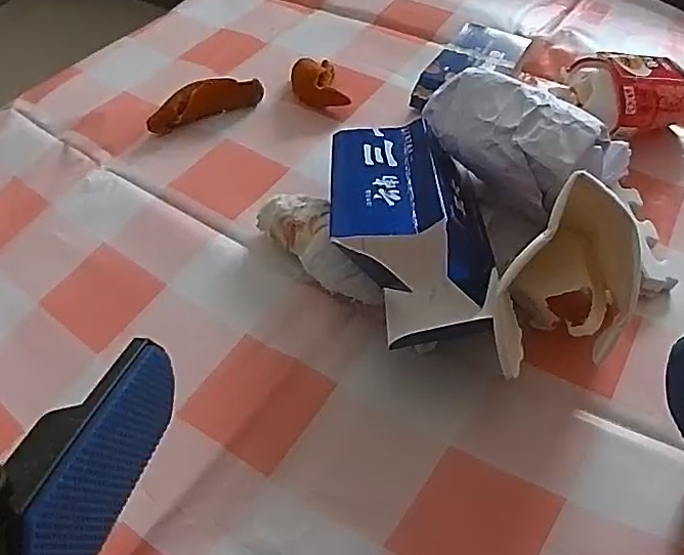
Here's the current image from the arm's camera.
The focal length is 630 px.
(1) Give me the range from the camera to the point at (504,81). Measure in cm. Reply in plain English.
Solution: Relative to the camera, the point at (504,81) sits at a depth of 32.3 centimetres.
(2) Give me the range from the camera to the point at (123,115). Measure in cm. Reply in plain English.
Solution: Relative to the camera, the point at (123,115) sits at a depth of 44.8 centimetres.
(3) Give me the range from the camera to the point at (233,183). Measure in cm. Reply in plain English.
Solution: Relative to the camera, the point at (233,183) sits at a depth of 39.5 centimetres.
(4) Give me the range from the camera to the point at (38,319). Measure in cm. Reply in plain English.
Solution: Relative to the camera, the point at (38,319) sits at a depth of 33.3 centimetres.
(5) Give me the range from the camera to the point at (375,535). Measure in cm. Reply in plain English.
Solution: Relative to the camera, the point at (375,535) sits at a depth of 25.1 centimetres.
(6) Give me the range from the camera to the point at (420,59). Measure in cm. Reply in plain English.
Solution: Relative to the camera, the point at (420,59) sits at a depth of 47.4 centimetres.
